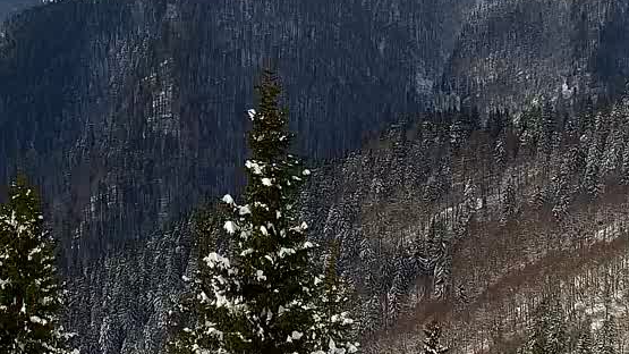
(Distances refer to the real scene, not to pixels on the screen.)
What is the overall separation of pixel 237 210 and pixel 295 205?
1.76 metres

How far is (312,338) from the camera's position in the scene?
78.6 ft

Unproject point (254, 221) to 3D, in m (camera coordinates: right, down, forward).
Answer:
(-1.81, 1.31, 23.54)

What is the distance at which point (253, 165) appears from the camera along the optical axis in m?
23.0

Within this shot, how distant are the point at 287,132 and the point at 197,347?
22.8 ft

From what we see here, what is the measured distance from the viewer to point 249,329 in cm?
2312

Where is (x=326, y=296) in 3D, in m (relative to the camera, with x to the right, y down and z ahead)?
(0.34, 3.71, 25.19)

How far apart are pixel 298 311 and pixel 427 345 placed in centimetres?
2063

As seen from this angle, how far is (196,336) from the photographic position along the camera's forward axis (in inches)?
956

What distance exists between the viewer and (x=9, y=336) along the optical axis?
99.5 feet

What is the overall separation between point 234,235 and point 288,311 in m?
2.80

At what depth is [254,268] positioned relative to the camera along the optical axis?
23.3m

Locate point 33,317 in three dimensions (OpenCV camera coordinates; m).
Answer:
(-10.83, 5.37, 30.48)

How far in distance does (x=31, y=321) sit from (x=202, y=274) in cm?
856

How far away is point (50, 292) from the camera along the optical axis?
3176 centimetres

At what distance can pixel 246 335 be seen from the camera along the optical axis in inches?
912

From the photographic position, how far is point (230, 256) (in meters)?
24.1
